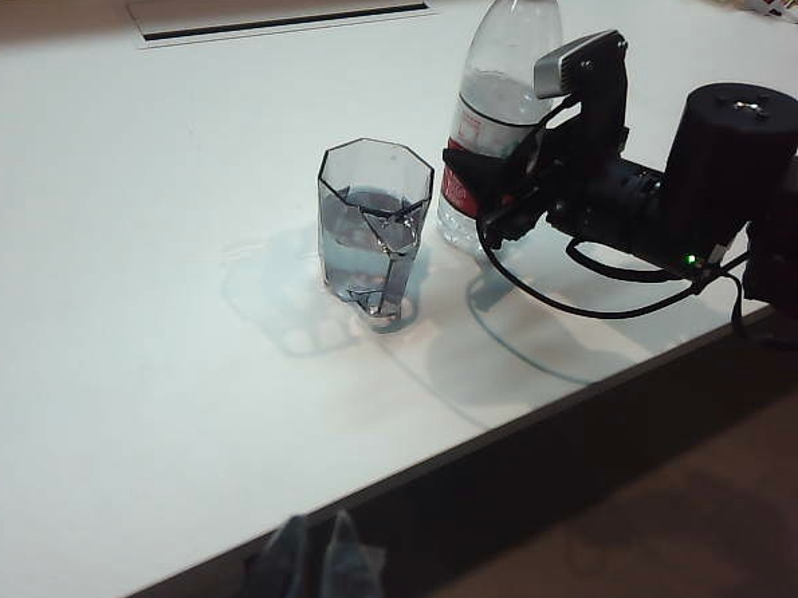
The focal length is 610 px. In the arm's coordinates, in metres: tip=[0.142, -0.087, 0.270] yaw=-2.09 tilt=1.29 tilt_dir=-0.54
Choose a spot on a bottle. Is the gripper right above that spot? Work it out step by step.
Bottle: pixel (498, 107)
Where the gripper would land: below the picture
Gap right in the picture ≈ 0.096 m
Gap up in the picture ≈ 0.350 m
Picture right, in the arm's axes = (cos(yaw), sin(yaw)) = (cos(-2.09), sin(-2.09)) = (-0.496, -0.868)
Picture up, in the arm's axes = (-sin(yaw), cos(yaw)) = (0.868, -0.496)
Move = gap right × picture right + gap up × picture up = 0.096 × (-0.496, -0.868) + 0.350 × (0.868, -0.496) = (0.256, -0.257) m
New position = tip + move = (0.142, -0.087) + (0.256, -0.257) = (0.398, -0.344) m
Length of the move = √(0.256² + (-0.257)²) = 0.363 m
Lined up (within 0.02 m)? 0.363 ≥ 0.02, so no
